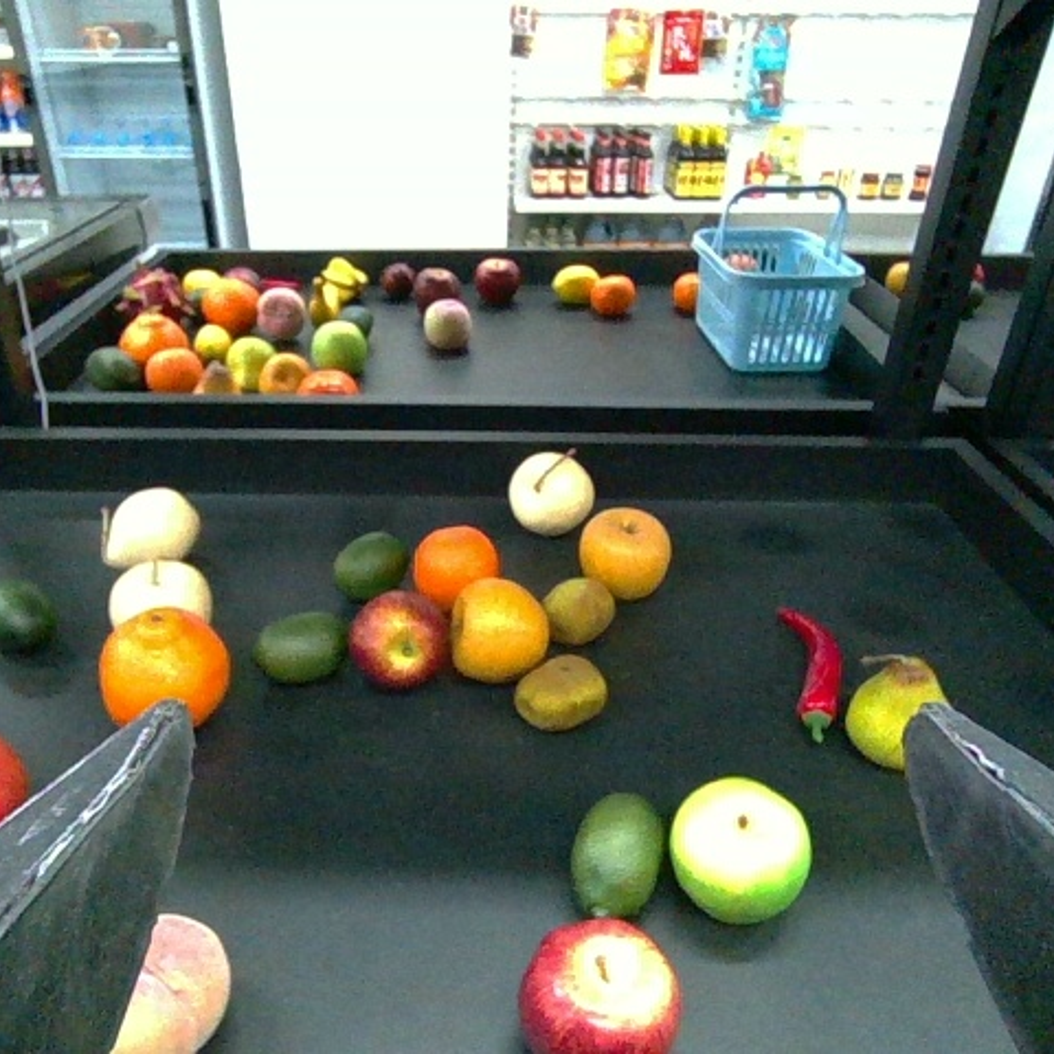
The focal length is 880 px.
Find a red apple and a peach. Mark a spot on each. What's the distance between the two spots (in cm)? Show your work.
Red apple: pixel (600, 991), depth ≈ 43.5 cm
Peach: pixel (174, 984), depth ≈ 44.2 cm
Gap in the image plane ≈ 21.6 cm
Depth gap = 44.2 − 43.5 = 0.7 cm
Total distance = √(gap in the image plane² + depth gap²) = √(21.6² + 0.7²) = 21.6 cm
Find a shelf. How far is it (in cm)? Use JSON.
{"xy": [998, 572], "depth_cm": 86.2}
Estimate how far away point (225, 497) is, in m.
0.993
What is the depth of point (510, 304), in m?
1.657
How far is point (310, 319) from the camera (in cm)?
154.0
